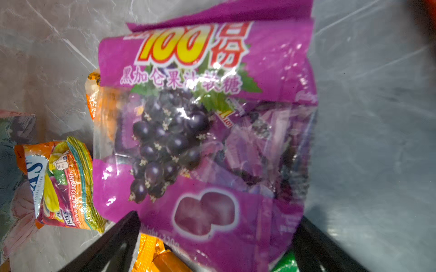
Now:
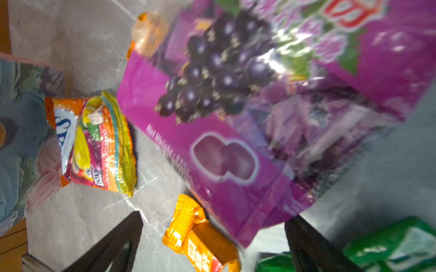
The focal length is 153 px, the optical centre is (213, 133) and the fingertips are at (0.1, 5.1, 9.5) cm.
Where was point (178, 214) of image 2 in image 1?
[144, 246]
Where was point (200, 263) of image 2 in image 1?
out of view
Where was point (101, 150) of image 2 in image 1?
[68, 192]
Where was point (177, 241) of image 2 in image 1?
out of view
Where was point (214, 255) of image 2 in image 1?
out of view
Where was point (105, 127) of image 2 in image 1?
[71, 171]
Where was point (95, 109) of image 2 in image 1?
[61, 154]
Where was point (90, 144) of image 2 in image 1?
[57, 189]
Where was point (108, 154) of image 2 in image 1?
[76, 196]
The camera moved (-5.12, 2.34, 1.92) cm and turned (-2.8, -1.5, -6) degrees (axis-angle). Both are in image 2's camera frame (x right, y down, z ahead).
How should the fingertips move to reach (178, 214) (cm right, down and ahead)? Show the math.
Match in image 1: (144, 246)
Lens distortion: small
With the camera's turn undone = (144, 246) rotated by (2.8, 1.5, 6) degrees = (140, 226)
Shift in x = 140 − 178 = -38 px
Pixels from centre = 140 − 213 = -73 px
Depth = (focal length × move right − pixels from centre × move ahead) / shift = (153 × (-5.12) − (-73) × 1.92) / (-38) = (-783.36 − (-140.16)) / (-38) = -643.2 / (-38) = 16.9 cm
Right of the camera ≈ -3.8 cm
Down from the camera ≈ 8.4 cm
From the fingertips = (right, down, depth) − fingertips = (-3.8, 8.4, 16.9) − (0.1, 5.1, 9.5) = (-3.9, 3.3, 7.4) cm
Between the fingers? no
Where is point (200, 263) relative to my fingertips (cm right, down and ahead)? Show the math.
Match in image 1: out of view, so can't triangulate
Estimated depth ≈ 14.5 cm
Right of the camera ≈ -1.2 cm
Down from the camera ≈ 11.6 cm
From the fingertips = (right, down, depth) − fingertips = (-1.2, 11.6, 14.5) − (0.1, 5.1, 9.5) = (-1.3, 6.5, 5.0) cm
Between the fingers? no
